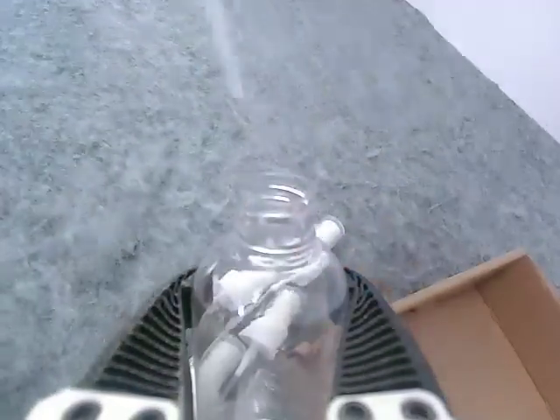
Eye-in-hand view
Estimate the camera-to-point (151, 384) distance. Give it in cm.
8.1
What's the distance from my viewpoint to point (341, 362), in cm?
9.0
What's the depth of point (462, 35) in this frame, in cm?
46.4
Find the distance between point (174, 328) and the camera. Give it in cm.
9.6
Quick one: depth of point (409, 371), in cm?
8.5
